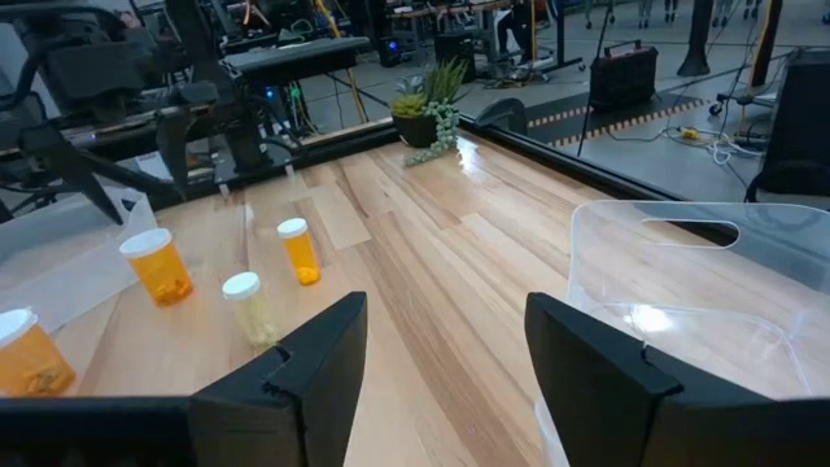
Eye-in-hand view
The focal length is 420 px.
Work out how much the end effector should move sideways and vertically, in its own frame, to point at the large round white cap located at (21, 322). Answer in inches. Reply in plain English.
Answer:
The sideways and vertical offset from the gripper's axis to the large round white cap located at (21, 322) is 11.8 in to the left and 4.4 in down.
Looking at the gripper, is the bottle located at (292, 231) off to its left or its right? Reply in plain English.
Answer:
With respect to the fingers, the bottle located at (292, 231) is located on the left.
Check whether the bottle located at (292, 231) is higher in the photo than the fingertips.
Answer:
Yes.
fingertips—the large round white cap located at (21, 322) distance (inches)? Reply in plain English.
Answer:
Measured from the fingertips, the large round white cap located at (21, 322) is 14.3 in away.
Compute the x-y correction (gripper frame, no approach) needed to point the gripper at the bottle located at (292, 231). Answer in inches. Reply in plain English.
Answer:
Aligning the claw with the bottle located at (292, 231) in the end effector's frame takes 4.6 in to the left and 2.8 in down.
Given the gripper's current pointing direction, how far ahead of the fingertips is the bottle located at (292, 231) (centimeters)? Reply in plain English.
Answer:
Measured along the approach axis, the fingertips are short of the bottle located at (292, 231) by 25.6 cm.
